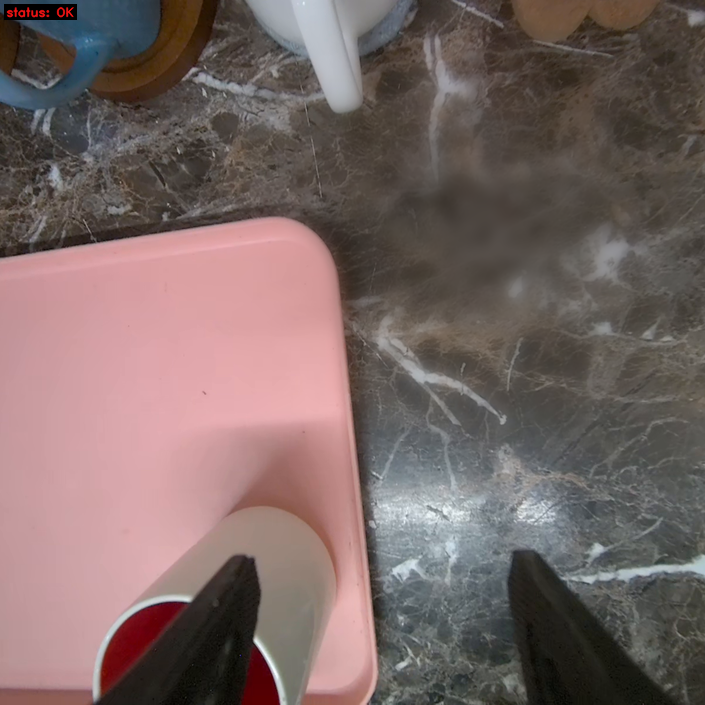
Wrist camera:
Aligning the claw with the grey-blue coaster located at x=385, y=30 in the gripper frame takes 0 inches to the right and 5 inches up.
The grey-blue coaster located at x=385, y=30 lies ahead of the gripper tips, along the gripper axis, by 8 inches.
